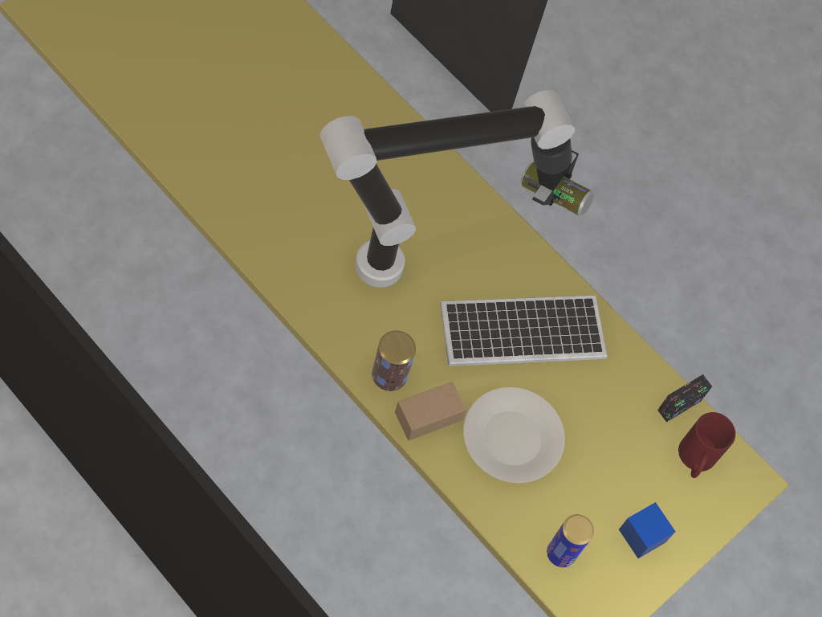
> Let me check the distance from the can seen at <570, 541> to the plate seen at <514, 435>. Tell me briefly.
Around 0.28 m.
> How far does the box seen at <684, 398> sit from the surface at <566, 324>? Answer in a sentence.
My estimate is 0.26 m.
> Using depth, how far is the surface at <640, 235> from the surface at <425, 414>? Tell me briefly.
Approximately 1.25 m.
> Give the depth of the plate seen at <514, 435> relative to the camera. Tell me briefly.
Depth: 2.59 m.
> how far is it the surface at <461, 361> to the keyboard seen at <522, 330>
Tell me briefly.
About 0.13 m, straight-line.
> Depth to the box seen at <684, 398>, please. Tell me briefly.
Approximately 2.60 m.
